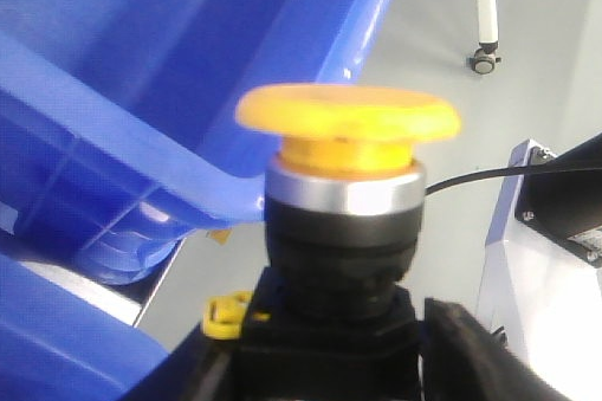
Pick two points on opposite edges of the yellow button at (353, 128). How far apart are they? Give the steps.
Real size ≈ 3.3 cm
Endpoints: (253, 128), (459, 128)
Apparent size = 459 - 253 = 206 px
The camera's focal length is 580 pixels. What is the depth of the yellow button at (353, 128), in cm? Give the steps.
Depth = focal length · real size / apparent size = 580 · 3.3 / 206 = 9.3 cm
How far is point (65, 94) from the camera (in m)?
0.169
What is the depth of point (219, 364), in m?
0.090
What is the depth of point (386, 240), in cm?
9.5
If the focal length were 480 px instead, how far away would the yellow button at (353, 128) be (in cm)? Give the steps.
Depth = focal length · real size / apparent size = 480 · 3.3 / 206 = 7.7 cm
